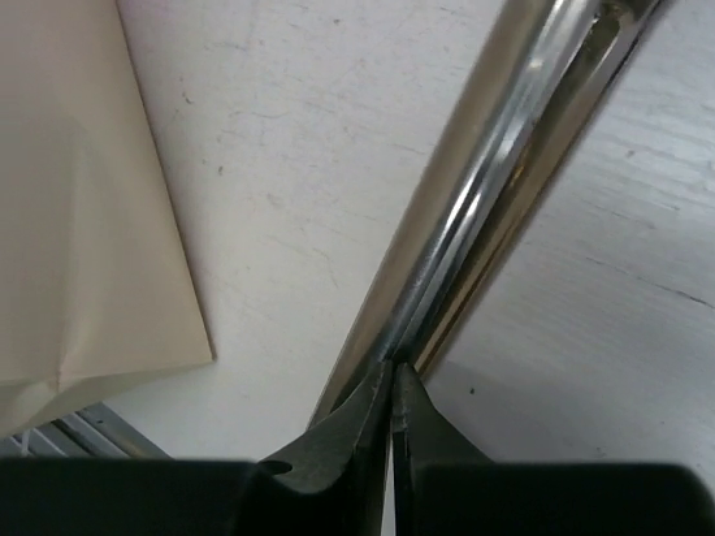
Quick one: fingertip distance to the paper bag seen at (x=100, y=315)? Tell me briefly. 4.0 inches, roughly.
